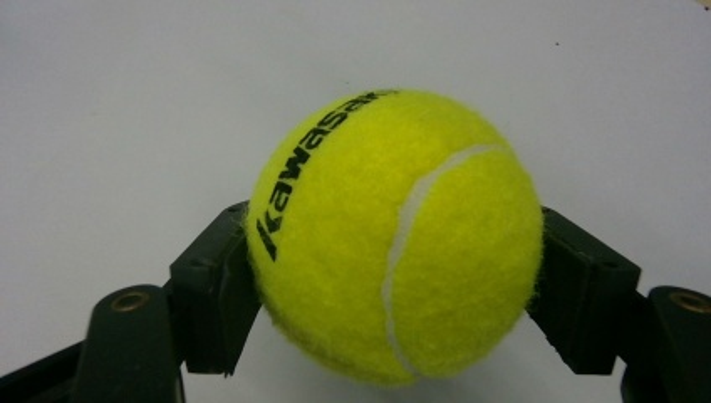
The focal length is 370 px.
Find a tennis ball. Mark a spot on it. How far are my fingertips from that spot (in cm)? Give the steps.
Where the fingertips would meet: at (383, 222), depth ≈ 11.2 cm
Tennis ball: at (393, 222), depth ≈ 6.1 cm
Forward = object depth - fingertip depth = 6.1 - 11.2 = -5.1 cm
Right of the fingertips ≈ -0.2 cm
Down from the fingertips ≈ -0.3 cm
Straight-line distance = sqrt(forward^2 + right^2 + down^2) = sqrt((-5.1)^2 + (-0.2)^2 + (-0.3)^2) = 5.1 cm
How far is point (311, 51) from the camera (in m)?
0.18
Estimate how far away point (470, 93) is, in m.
0.18
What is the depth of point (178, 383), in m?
0.05
